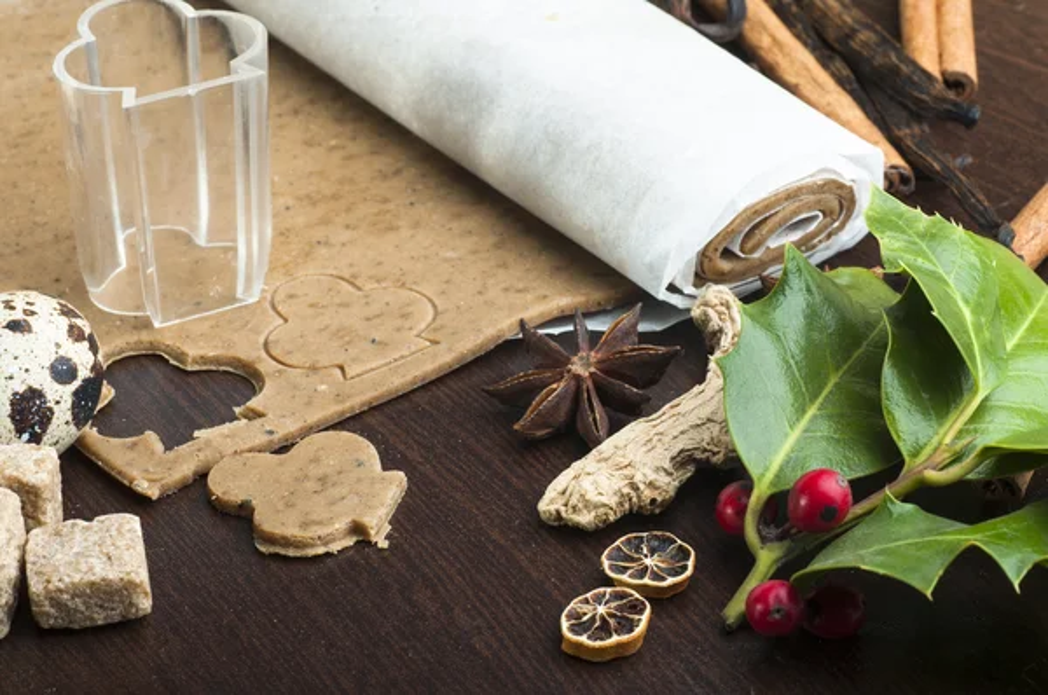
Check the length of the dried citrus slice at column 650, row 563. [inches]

Roughly 0.6 inches.

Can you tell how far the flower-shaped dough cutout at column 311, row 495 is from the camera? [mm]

Roughly 431 millimeters from the viewpoint.

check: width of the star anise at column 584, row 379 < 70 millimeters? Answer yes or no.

Yes

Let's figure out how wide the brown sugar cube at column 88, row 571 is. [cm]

Probably around 1.9 centimeters.

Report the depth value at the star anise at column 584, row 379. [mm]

The star anise at column 584, row 379 sits about 455 millimeters away.

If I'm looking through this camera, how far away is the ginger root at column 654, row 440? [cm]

It's 43.8 centimeters away.

